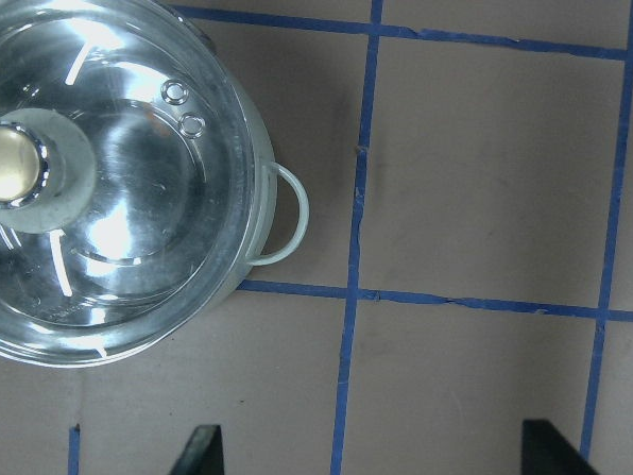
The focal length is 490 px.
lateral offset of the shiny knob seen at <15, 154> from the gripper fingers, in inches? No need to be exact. 7 inches left.
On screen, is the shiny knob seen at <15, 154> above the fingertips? Yes.
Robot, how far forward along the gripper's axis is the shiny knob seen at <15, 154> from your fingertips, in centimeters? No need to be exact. Approx. 10 centimeters.
